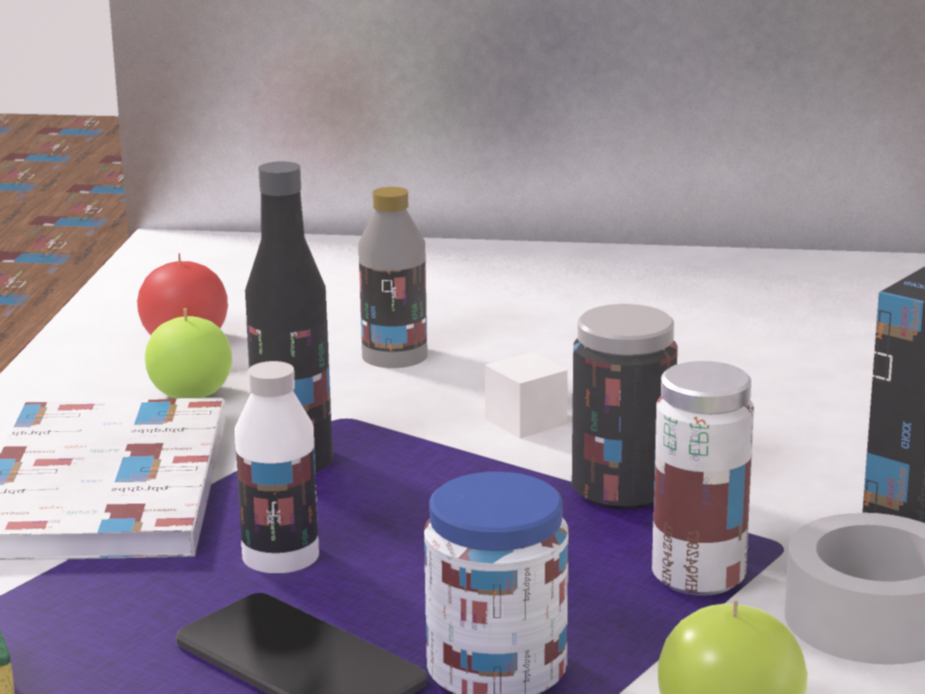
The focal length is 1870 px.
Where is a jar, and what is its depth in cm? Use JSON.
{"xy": [703, 477], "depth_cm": 118.7}
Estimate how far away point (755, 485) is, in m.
1.377
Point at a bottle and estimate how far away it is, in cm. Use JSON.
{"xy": [392, 284], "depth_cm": 157.0}
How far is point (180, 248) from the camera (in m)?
1.903
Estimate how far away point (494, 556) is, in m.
1.068
